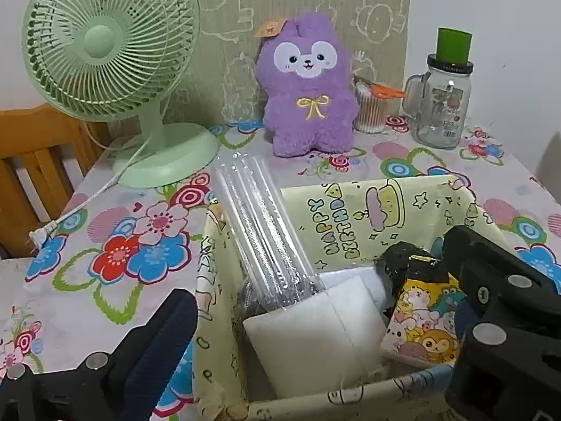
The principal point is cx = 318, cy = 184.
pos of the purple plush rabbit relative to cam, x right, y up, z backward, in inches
-1.1, 7.4, -16.8
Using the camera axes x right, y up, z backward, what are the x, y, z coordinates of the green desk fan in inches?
-8.2, 6.9, -9.3
